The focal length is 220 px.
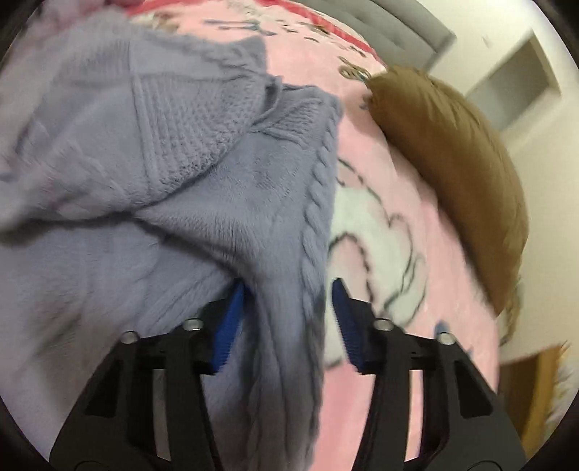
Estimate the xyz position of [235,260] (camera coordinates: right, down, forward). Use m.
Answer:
(-0.028, 0.016, 0.112)

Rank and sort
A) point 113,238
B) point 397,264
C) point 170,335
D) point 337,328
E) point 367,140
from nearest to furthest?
point 170,335
point 113,238
point 337,328
point 397,264
point 367,140

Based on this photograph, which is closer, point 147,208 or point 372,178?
point 147,208

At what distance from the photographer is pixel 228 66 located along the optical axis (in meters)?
0.146

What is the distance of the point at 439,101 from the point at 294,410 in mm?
379

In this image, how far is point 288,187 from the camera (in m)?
0.144

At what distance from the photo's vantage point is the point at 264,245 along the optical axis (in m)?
0.114

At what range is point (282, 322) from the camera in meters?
0.104

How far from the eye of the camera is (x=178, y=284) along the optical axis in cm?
9.8

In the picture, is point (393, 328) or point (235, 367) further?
point (235, 367)

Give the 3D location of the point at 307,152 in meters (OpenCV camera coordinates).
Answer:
(0.014, -0.060, 0.165)

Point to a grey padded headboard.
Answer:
[409, 25]

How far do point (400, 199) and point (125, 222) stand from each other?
0.913ft

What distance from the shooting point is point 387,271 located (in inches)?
7.46

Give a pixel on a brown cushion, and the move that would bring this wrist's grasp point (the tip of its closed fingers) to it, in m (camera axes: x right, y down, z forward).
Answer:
(451,174), offset (0.236, -0.117, 0.126)

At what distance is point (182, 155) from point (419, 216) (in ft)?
0.910

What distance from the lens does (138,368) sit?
0.162ft

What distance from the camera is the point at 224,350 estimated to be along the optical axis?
75 mm

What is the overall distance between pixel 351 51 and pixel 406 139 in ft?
2.063
